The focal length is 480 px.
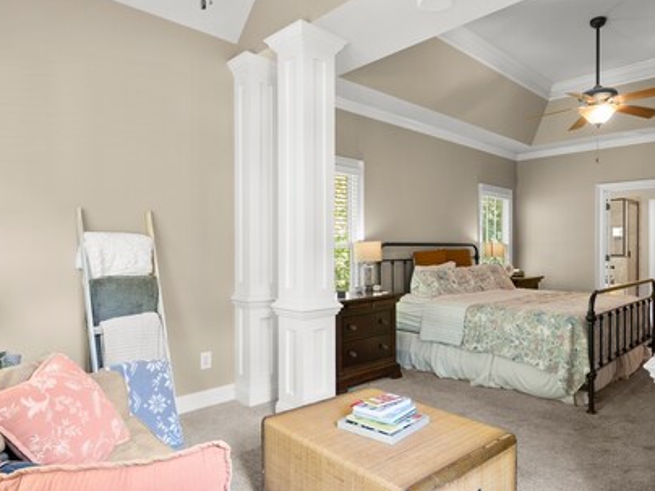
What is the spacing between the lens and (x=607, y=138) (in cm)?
629

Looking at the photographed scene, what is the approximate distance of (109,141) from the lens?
11.1 feet

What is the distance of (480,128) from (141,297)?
4.53 metres

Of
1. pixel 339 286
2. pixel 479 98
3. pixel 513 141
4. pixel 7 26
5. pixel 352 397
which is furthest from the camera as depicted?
pixel 513 141

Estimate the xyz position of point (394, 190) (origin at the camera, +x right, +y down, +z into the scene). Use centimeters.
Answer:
(80, -65, 552)

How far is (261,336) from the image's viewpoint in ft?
12.6

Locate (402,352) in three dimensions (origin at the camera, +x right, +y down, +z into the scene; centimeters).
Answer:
(77, 107, 479)

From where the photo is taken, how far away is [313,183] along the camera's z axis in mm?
3310

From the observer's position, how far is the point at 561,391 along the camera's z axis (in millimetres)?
3548

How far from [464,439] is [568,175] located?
6.03 meters

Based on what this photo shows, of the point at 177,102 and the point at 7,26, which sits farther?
the point at 177,102

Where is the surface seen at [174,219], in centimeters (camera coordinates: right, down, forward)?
(-113, -20, 368)

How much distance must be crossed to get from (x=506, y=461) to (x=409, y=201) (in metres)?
4.02

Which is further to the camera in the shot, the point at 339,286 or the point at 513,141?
the point at 513,141

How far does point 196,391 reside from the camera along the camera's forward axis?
3788 millimetres

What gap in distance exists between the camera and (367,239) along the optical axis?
5.19 m

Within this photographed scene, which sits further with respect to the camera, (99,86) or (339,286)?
(339,286)

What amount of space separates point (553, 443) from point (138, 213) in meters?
3.17

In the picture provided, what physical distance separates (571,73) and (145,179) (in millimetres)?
5150

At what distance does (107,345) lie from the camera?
3.21 meters

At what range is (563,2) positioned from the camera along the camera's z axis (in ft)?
13.0

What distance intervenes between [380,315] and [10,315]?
8.78 ft

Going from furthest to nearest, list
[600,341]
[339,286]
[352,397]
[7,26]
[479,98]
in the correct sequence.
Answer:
1. [479,98]
2. [339,286]
3. [600,341]
4. [7,26]
5. [352,397]
